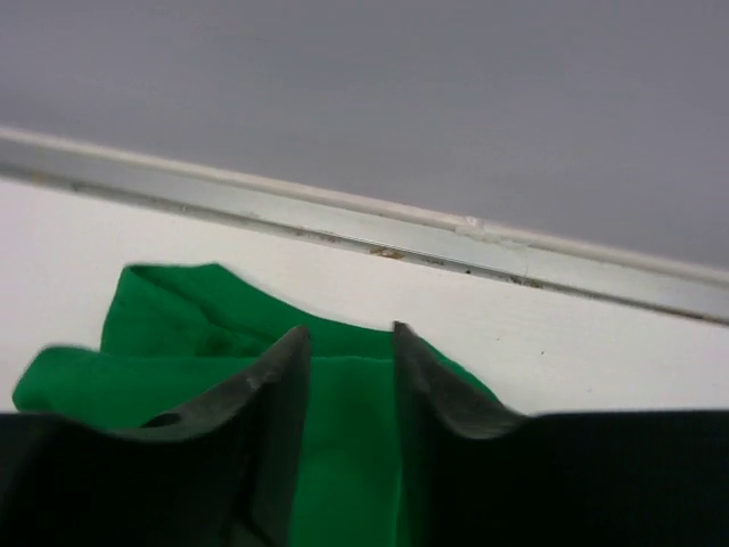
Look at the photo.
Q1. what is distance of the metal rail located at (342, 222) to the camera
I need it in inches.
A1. 11.7

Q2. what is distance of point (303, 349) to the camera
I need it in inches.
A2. 5.6

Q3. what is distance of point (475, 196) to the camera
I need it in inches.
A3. 10.7

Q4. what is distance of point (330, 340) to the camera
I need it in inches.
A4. 9.8

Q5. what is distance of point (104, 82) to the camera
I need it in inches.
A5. 10.3

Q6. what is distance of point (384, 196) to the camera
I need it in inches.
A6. 11.6

